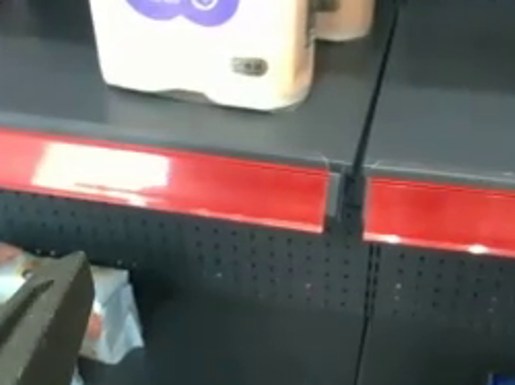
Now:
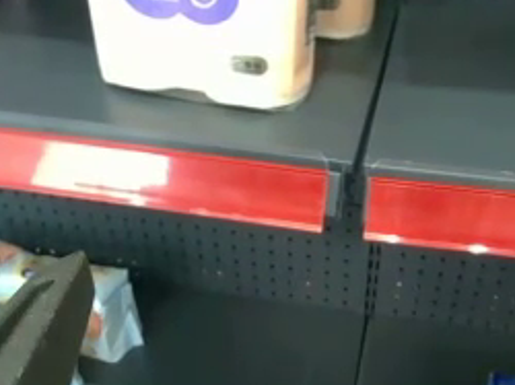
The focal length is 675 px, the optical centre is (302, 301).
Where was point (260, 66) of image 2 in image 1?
[260, 68]
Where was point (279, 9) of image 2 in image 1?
[279, 11]
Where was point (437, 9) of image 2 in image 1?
[436, 11]
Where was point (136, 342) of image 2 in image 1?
[136, 344]
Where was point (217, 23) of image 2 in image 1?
[218, 25]
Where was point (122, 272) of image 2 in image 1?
[122, 274]
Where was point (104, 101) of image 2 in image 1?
[105, 102]
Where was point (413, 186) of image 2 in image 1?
[411, 186]
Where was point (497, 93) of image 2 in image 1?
[496, 95]
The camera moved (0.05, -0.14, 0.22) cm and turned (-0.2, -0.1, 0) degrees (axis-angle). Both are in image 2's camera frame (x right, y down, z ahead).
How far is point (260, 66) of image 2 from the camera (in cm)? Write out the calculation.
Match in image 1: (260, 68)
Lens distortion: small
Without the rotation = (260, 68) rotated by (0.2, 0.1, 0) degrees = (261, 65)
Disparity in x = 261 - 260 = 1 px, too small to triangulate
Estimated depth ~ 43.6 cm
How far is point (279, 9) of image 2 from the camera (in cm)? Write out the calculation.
Match in image 1: (279, 11)
Lens distortion: small
Without the rotation = (279, 11) rotated by (0.2, 0.1, 0) degrees = (280, 8)
Disparity in x = 280 - 279 = 1 px, too small to triangulate
Estimated depth ~ 41.6 cm
